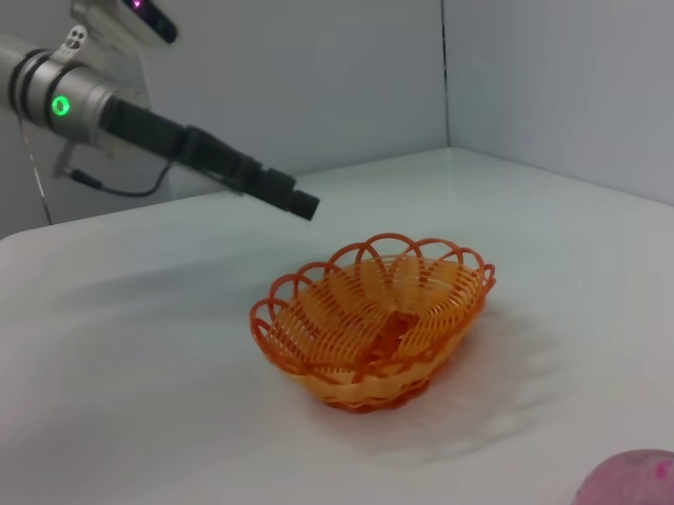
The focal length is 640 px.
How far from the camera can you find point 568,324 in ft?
1.306

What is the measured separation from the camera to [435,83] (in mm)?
881

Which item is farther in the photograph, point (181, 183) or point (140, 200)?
point (140, 200)

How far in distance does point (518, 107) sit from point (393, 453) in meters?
0.555

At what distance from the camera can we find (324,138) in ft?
2.808

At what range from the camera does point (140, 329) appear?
0.458 meters

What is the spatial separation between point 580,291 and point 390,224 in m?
0.221

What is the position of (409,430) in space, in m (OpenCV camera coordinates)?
(0.032, 0.087, 0.315)

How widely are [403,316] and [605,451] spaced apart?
141 mm

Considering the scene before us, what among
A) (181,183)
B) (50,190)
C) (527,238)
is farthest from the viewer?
(50,190)

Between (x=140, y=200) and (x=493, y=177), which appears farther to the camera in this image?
(x=140, y=200)

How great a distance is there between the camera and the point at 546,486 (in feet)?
0.890

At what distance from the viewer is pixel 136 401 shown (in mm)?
369

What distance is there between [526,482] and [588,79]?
19.14 inches

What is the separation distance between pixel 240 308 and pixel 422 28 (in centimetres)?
54.0

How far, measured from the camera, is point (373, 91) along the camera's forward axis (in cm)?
85.6

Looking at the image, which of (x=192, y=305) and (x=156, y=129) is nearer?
(x=156, y=129)

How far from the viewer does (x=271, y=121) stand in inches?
32.53

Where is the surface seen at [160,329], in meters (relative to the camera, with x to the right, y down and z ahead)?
(-0.129, 0.053, 0.453)

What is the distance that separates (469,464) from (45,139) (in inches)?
41.26

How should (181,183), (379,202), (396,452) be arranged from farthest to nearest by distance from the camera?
(181,183) → (379,202) → (396,452)

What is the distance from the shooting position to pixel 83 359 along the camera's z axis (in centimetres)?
42.5

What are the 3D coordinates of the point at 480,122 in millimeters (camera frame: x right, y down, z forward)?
(178, -171, 831)
